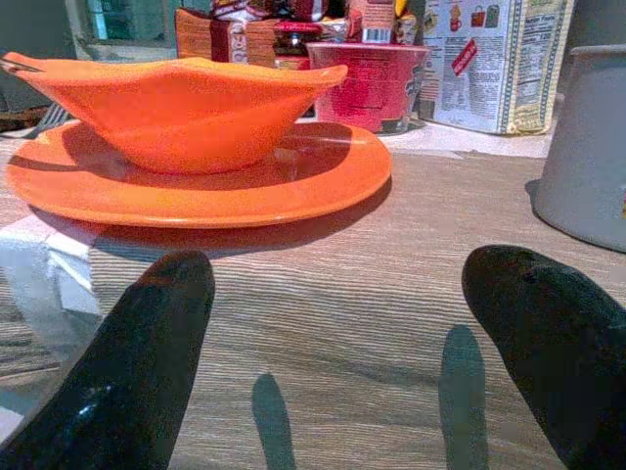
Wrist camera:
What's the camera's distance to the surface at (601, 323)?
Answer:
Roughly 6.2 centimeters.
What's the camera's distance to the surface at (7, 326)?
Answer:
Roughly 18.0 centimeters.
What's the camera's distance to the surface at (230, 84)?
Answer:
Roughly 17.2 centimeters.
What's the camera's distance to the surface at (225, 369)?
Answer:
Roughly 16.0 centimeters.
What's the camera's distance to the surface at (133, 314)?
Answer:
Roughly 6.6 centimeters.
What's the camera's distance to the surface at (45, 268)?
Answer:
Roughly 16.3 centimeters.
